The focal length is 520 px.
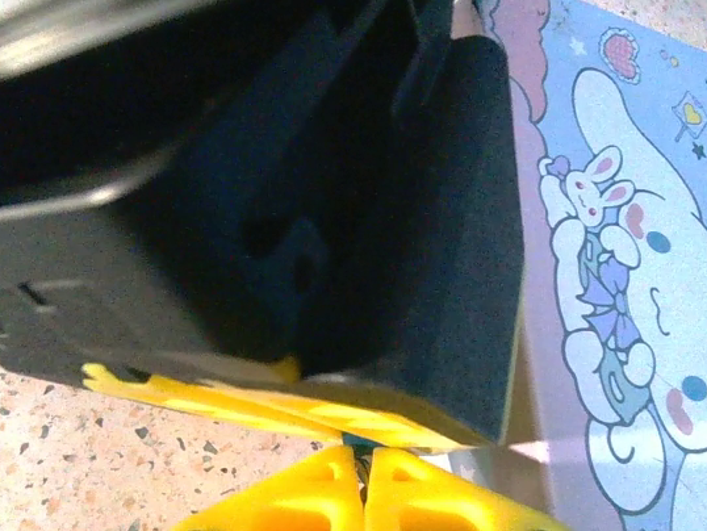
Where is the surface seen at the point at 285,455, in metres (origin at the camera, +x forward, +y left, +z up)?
(0.145, 0.019, -0.054)

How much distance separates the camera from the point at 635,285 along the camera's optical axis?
112 mm

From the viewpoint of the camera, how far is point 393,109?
0.054 meters

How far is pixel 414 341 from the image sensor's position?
4.1 centimetres

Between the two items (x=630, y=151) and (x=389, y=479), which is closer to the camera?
(x=389, y=479)

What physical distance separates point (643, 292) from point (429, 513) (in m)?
0.073

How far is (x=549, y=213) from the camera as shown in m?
0.109

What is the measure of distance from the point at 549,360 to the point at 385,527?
0.170ft

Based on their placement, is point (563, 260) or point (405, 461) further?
point (563, 260)

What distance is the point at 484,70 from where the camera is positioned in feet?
0.224

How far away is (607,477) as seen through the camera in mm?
97

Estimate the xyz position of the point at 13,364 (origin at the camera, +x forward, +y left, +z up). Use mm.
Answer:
(61, 40, -12)

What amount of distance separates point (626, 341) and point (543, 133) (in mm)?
49

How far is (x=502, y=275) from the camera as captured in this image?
0.062 meters

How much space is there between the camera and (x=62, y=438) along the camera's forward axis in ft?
0.408

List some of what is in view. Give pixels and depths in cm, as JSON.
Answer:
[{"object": "key", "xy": [360, 473], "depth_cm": 7.7}]

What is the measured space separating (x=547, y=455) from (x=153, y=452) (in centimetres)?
9.7

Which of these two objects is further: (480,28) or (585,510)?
(480,28)
